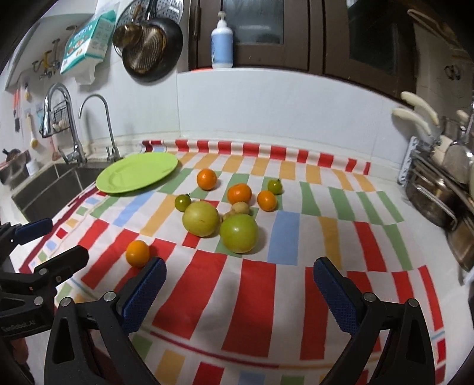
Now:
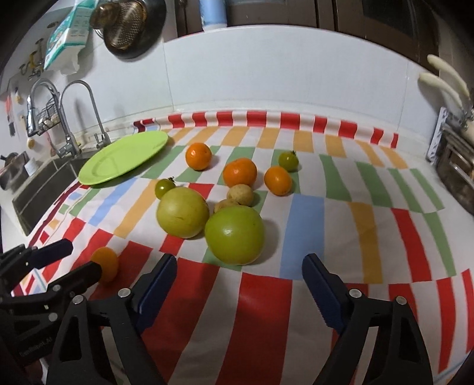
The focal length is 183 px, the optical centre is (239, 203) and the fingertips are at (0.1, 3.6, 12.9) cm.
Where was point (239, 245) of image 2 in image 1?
[243, 238]
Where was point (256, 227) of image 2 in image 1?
[254, 228]
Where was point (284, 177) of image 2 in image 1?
[271, 198]
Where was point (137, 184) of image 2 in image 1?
[155, 196]
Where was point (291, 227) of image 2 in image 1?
[275, 231]
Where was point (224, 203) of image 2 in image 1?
[230, 213]
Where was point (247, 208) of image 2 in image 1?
[248, 215]
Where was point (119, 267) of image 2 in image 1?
[150, 256]
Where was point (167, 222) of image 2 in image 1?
[192, 223]
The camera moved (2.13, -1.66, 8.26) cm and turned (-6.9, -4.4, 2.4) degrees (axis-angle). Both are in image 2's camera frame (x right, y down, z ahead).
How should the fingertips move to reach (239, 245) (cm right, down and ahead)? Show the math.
Match in image 1: (243, 238)
Lens distortion: small
Without the rotation = (243, 238) rotated by (6.9, 4.4, -2.4) degrees = (258, 215)
Disparity in y = 215 - 245 = -30 px
Pixels from centre = 215 - 203 = 12 px
Depth = (focal length * move down - pixels from centre * move ahead) / disparity = (183 * (-1.66) - 12 * 8.26) / (-30) = (-303.78 - 99.12) / (-30) = -402.9 / (-30) = 13.4 cm
Right of the camera = (x - centre x) * depth / focal length = (239 - 239) * 13.4 / 183 = 0.0 cm
Down from the camera = (y - centre y) * depth / focal length = (245 - 203) * 13.4 / 183 = 3.1 cm
Offset = (right, down, depth) - fingertips = (0.0, 3.1, 13.4) - (0.1, 3.6, 12.9) = (-0.1, -0.5, 0.5) cm
Is that point where the fingertips would close? maybe
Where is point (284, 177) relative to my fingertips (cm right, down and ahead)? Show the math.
Match in image 1: (271, 198)
Lens distortion: small
Without the rotation = (271, 198) rotated by (6.9, 4.4, -2.4) degrees = (285, 174)
Disparity in y = 174 - 177 = -3 px, too small to triangulate
Depth ~ 20.1 cm
Right of the camera ~ 5.1 cm
Down from the camera ~ -3.0 cm
Offset = (right, down, depth) - fingertips = (5.1, -3.0, 20.1) - (0.1, 3.6, 12.9) = (5.0, -6.6, 7.2) cm
Is that point where the fingertips would close? no
